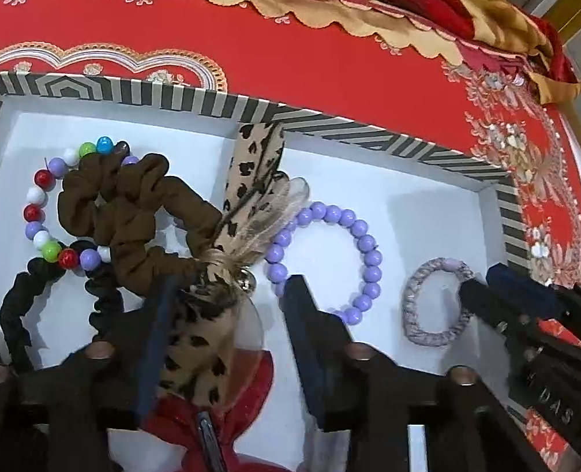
**Which has the lower depth value, the spot at column 172, row 370 or the spot at column 139, row 21?**
The spot at column 172, row 370.

**Does the camera see the spot at column 132, row 66 from a shorter distance than the spot at column 252, row 381? (Y/N)**
N.

**In this picture, how far from the camera is the spot at column 203, row 85? Roughly is fine.**
20 cm.

**Distance, the spot at column 172, row 370 to the spot at column 416, row 48? Roughly is fine.**
31 cm.

**Could you estimate how far the spot at column 411, row 407 is from the camera? Roughly is fine.**
7 cm.

